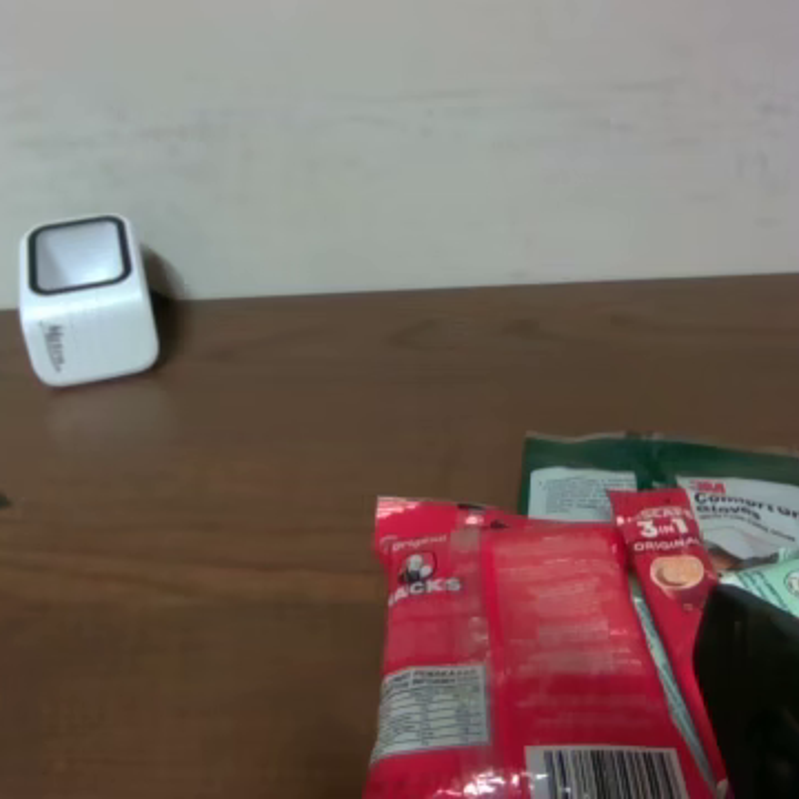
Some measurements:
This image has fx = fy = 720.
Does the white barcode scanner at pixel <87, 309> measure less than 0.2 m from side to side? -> Yes
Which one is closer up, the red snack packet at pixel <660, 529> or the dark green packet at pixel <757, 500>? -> The red snack packet
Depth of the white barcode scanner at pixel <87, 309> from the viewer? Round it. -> 48 cm
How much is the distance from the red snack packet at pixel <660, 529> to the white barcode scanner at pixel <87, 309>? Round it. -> 37 cm
